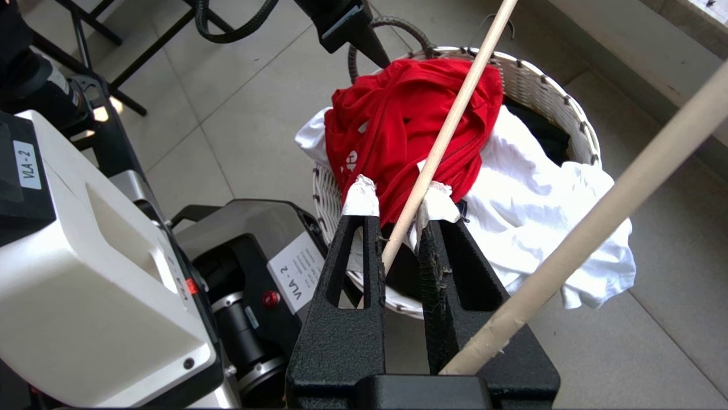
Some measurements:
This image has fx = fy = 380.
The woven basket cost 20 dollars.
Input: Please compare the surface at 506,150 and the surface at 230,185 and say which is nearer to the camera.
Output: surface at 506,150
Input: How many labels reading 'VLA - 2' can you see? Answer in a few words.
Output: Two labels
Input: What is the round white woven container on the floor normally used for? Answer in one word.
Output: Storage
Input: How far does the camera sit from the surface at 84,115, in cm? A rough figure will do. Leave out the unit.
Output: 83
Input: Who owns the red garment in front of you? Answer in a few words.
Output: Can't tell from the photo
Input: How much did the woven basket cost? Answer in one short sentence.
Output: The woven basket cost 20 dollars.
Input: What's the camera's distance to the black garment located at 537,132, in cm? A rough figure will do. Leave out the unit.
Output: 51
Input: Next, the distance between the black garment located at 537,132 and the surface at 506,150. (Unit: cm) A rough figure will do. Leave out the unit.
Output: 8
